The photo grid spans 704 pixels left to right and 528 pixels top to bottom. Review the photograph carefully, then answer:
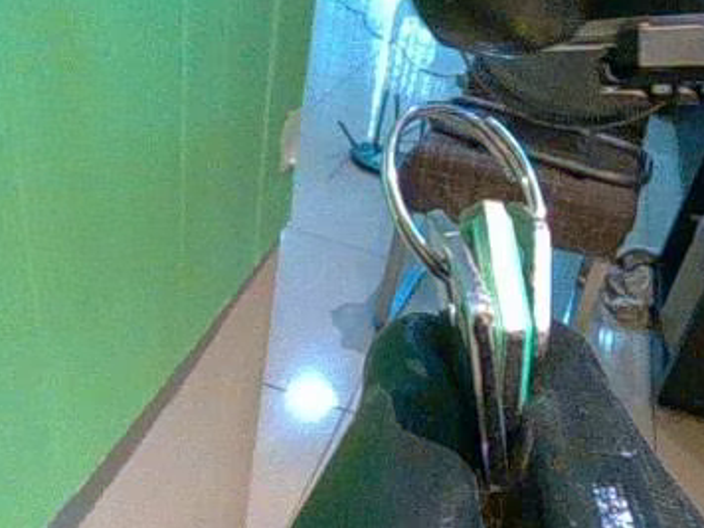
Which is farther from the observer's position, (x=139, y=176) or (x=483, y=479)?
(x=139, y=176)

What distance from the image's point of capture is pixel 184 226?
1.436ft

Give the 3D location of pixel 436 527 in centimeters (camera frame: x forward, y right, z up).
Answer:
(6.4, 0.7, -2.1)

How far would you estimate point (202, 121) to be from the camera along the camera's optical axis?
0.42 meters

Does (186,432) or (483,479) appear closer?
(483,479)

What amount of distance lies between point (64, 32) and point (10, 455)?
165 millimetres

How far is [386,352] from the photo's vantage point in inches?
3.36

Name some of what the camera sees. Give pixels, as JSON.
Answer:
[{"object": "ring", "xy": [461, 155]}]

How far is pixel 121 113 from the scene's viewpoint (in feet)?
1.12

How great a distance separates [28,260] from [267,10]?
0.23 meters

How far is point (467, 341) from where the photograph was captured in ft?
0.26

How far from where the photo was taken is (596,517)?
2.47 inches

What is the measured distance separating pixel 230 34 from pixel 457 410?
381 millimetres

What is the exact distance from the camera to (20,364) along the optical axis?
31.5 centimetres

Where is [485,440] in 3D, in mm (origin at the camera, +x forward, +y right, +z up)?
(76, 13, -17)

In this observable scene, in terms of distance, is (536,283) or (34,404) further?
(34,404)

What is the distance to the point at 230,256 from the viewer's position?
1.715 feet
